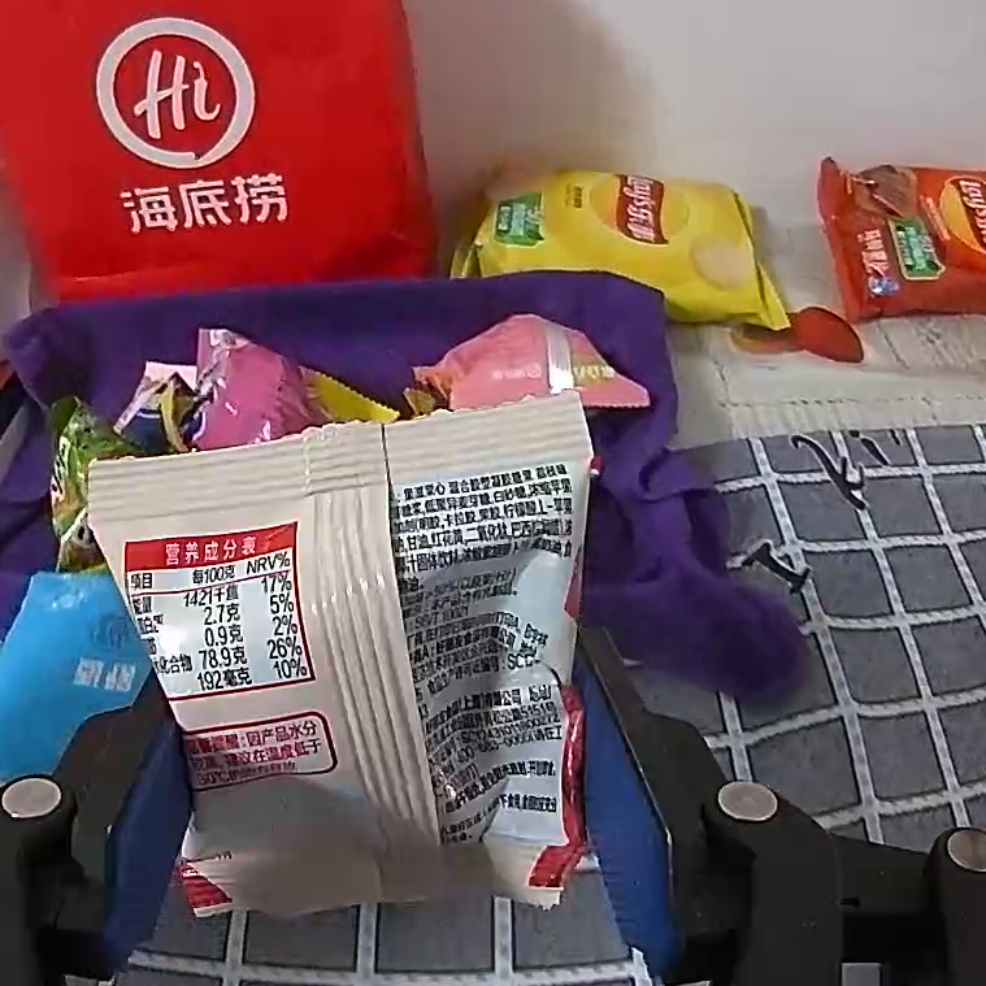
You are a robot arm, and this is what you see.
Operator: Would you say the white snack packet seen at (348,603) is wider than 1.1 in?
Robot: Yes
